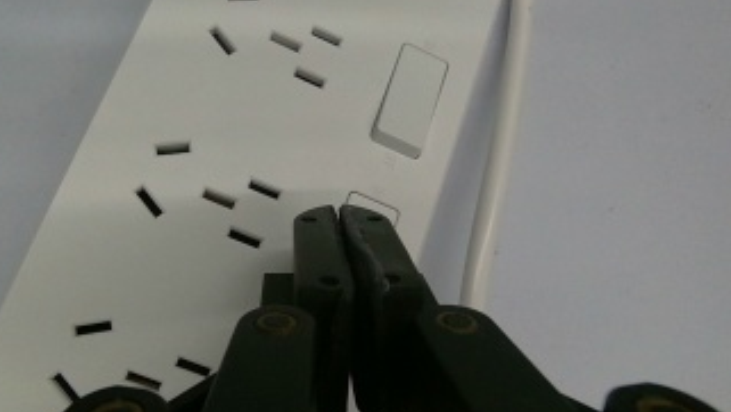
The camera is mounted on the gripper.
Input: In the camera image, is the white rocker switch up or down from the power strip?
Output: up
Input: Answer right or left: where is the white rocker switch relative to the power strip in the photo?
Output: right
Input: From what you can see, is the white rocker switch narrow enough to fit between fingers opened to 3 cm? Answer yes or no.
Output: yes
